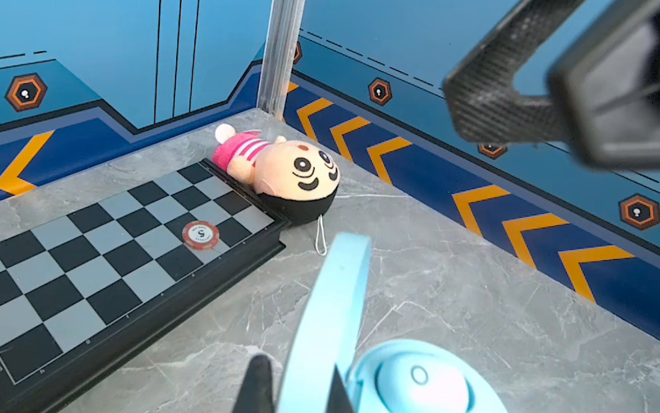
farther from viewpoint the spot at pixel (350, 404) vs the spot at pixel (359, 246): spot at pixel (359, 246)
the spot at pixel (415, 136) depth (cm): 76.5
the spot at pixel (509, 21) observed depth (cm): 10.2
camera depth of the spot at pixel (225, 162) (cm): 58.6
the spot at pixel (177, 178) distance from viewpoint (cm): 55.4
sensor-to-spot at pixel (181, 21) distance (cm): 62.6
